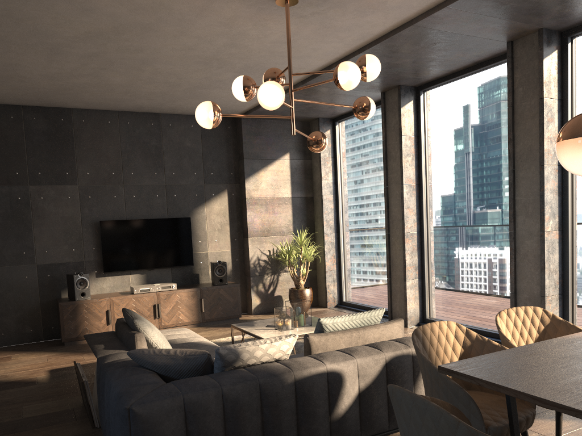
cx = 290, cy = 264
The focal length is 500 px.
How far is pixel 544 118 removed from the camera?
4.50 m

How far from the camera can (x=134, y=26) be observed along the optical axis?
4103 millimetres

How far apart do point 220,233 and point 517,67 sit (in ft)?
15.1

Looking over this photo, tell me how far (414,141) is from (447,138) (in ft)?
1.54

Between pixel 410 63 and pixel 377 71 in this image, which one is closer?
pixel 377 71

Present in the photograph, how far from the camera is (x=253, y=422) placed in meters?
2.65

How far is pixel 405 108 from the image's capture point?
20.3 feet

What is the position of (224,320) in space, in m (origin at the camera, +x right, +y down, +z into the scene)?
(-0.96, 0.82, 7.27)

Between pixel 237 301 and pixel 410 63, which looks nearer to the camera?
pixel 410 63

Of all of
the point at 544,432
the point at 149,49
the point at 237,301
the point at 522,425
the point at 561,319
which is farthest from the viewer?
the point at 237,301

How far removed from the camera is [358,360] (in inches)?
118

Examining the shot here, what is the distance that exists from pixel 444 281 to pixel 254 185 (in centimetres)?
322

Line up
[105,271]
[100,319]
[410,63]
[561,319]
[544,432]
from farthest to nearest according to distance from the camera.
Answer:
[105,271] > [100,319] > [410,63] > [544,432] > [561,319]

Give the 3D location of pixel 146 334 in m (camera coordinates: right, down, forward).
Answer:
(-1.04, 0.51, 3.62)

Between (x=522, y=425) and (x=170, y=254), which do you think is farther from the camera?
(x=170, y=254)

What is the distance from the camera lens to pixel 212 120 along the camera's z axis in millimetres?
3482

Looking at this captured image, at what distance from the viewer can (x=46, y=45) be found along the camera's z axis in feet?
14.4

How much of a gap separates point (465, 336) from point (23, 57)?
15.1ft

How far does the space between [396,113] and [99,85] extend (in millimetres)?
3534

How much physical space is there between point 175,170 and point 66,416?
431 cm

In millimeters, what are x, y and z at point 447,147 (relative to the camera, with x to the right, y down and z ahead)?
(1844, -1374, 5933)

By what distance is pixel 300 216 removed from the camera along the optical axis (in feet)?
26.6

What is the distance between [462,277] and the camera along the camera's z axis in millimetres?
5887
